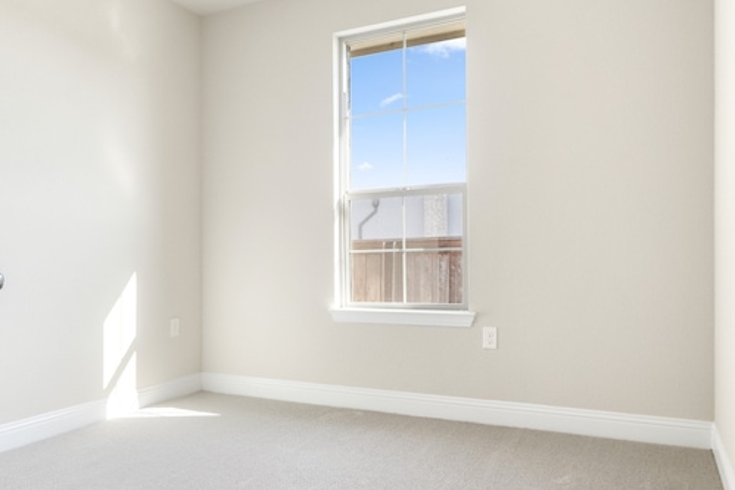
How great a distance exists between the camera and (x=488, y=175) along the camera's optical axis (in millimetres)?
3097

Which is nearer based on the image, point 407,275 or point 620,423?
point 620,423

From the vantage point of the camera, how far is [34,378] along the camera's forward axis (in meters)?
2.85

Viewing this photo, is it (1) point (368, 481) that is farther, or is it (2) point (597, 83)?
(2) point (597, 83)

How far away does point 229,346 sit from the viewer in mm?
3841

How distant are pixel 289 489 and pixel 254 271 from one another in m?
1.82

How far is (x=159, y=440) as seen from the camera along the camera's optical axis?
279 cm

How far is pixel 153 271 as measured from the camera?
11.8 ft

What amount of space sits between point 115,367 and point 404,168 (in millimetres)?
2047

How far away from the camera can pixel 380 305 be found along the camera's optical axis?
343 cm

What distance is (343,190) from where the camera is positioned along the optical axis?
3.58 meters

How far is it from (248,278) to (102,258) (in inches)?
35.9

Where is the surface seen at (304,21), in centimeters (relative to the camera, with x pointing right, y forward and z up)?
(-40, 366, 141)

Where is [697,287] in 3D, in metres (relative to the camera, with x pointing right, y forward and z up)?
(1.52, 2.66, -0.20)

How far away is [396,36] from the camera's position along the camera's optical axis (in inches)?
137

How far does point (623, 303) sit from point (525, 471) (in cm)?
99

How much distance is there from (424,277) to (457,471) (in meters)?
1.23

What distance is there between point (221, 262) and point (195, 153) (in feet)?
2.52

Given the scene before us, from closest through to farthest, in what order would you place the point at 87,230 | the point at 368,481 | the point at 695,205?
1. the point at 368,481
2. the point at 695,205
3. the point at 87,230

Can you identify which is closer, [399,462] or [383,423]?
[399,462]

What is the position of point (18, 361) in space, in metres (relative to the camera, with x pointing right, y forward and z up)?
(-1.71, 2.77, -0.57)

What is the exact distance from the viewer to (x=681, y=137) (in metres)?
2.70

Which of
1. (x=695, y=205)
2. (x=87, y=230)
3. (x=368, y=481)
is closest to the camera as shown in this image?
(x=368, y=481)
